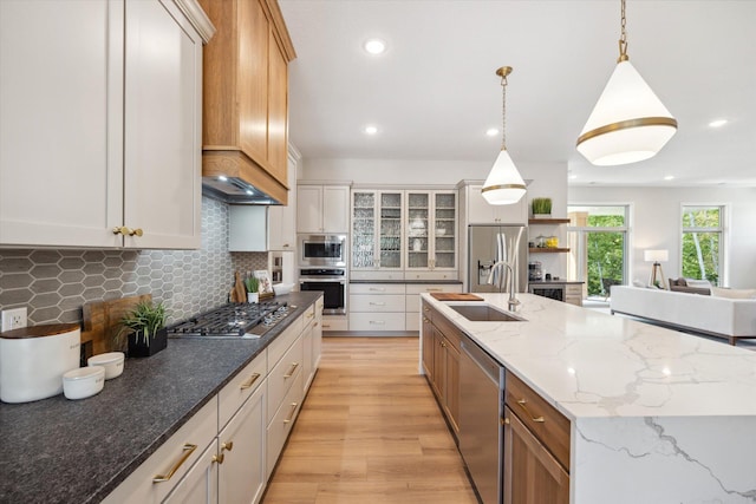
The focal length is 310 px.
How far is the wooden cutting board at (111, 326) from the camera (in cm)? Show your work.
Edges: (88, 302), (152, 302)
Real span ≈ 25.8 cm
Span in pixels = 152 - 88 = 64 px
Depth = focal length × real span / span in pixels = 310 × 25.8 / 64 = 125.0 cm
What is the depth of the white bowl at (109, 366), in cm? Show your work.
Edges: (87, 363), (124, 363)
Real span ≈ 12.9 cm
Span in pixels = 124 - 87 = 37 px
Depth = focal length × real span / span in pixels = 310 × 12.9 / 37 = 108.1 cm
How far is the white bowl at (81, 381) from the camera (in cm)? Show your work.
Edges: (62, 380), (105, 380)
Real span ≈ 12.8 cm
Span in pixels = 105 - 62 = 43 px
Depth = focal length × real span / span in pixels = 310 × 12.8 / 43 = 92.3 cm
